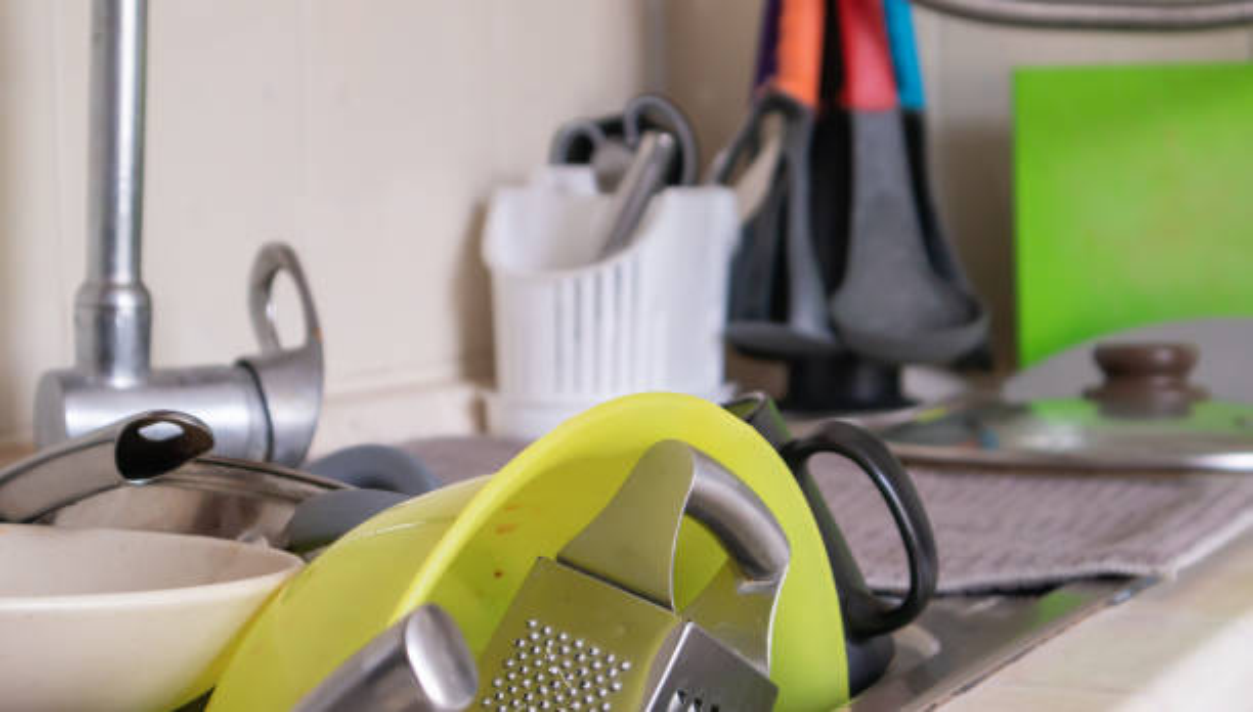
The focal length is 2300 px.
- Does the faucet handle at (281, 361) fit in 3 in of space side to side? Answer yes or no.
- Yes
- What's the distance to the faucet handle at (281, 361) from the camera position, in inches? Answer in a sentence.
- The camera is separated from the faucet handle at (281, 361) by 44.4 in.
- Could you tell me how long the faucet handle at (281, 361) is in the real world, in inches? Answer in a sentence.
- The maximum extent of the faucet handle at (281, 361) is roughly 4.3 in.
